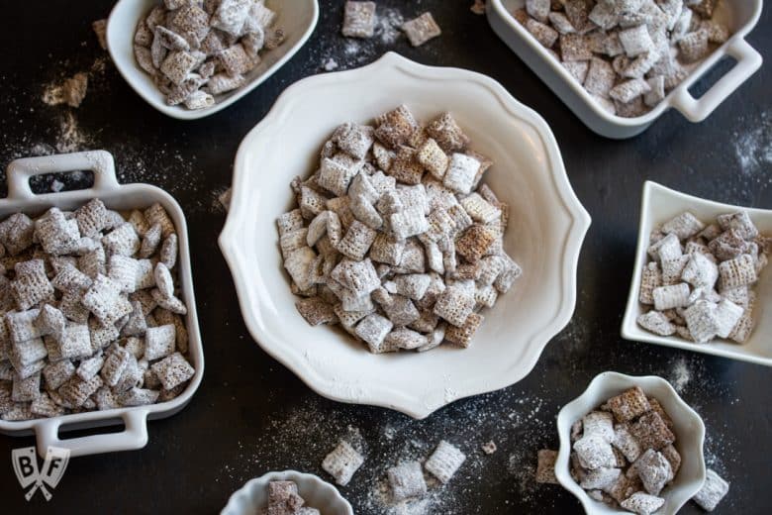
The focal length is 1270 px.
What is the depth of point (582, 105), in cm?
93.6
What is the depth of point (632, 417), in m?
0.90
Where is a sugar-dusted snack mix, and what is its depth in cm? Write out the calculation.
Location: (398, 236)
Endpoints: (380, 117), (419, 349)
Apparent size = sqrt((419 - 380)^2 + (349 - 117)^2) = 235 px
Physical size: about 16.0 cm
Distance = focal length * physical size / apparent size = 1270 * 16.0 / 235 = 86.5 cm
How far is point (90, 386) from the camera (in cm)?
85.9
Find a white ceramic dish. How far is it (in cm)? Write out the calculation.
Location: (511, 180)
Endpoints: (235, 174), (573, 293)
Apparent size = sqrt((573 - 235)^2 + (293 - 174)^2) = 358 px
Physical size: about 24.5 cm
Distance = focal length * physical size / apparent size = 1270 * 24.5 / 358 = 86.9 cm
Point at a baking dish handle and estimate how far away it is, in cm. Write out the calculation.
Location: (60, 166)
Endpoints: (6, 176), (114, 165)
Apparent size = sqrt((114 - 6)^2 + (176 - 165)^2) = 109 px
Physical size: about 7.5 cm
Distance = focal length * physical size / apparent size = 1270 * 7.5 / 109 = 87.4 cm
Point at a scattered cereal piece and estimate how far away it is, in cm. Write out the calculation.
Location: (342, 463)
Endpoints: (335, 478), (350, 445)
Apparent size = sqrt((350 - 335)^2 + (478 - 445)^2) = 36 px
Physical size: about 2.7 cm
Distance = focal length * physical size / apparent size = 1270 * 2.7 / 36 = 95.2 cm
